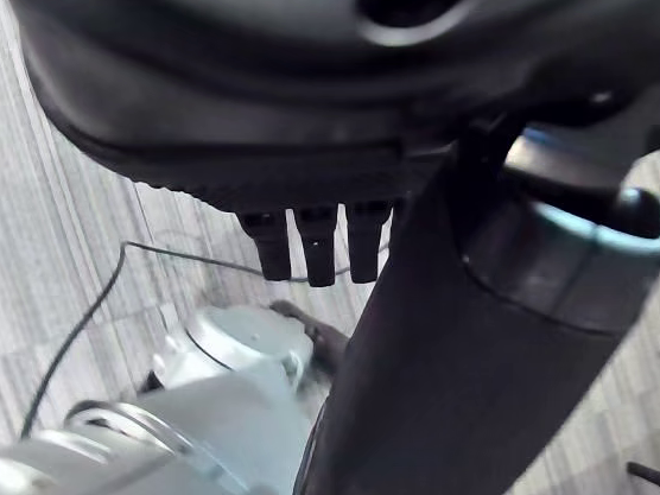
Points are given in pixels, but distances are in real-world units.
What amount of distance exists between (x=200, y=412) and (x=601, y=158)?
0.21 metres

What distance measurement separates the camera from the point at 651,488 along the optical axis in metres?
0.81

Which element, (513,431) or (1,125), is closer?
(513,431)

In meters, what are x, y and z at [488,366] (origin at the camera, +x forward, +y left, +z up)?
(0.066, -0.030, -0.022)

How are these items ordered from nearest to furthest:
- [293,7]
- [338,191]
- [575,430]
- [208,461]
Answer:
[293,7] < [338,191] < [208,461] < [575,430]

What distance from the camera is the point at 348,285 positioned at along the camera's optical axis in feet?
2.30

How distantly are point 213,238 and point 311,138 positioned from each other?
637 millimetres

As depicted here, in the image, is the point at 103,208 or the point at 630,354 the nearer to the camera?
the point at 103,208

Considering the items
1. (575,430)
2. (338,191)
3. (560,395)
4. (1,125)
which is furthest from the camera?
(575,430)

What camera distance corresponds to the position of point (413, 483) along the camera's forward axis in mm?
74

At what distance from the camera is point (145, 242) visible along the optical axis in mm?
645

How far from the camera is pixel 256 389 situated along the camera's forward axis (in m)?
0.26

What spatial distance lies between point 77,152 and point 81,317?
0.922ft

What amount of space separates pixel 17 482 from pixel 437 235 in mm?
153

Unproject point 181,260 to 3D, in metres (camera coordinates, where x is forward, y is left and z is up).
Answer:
(0.654, 0.267, -0.025)

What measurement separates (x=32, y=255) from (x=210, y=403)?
58.6 cm

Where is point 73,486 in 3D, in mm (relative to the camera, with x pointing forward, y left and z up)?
(118, 87, -81)

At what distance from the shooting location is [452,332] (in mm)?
66

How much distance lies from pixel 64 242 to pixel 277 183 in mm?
691

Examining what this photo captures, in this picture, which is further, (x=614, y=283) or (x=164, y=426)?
(x=164, y=426)

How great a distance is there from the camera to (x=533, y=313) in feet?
0.20

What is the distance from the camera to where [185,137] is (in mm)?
66

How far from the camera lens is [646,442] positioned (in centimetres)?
81.1
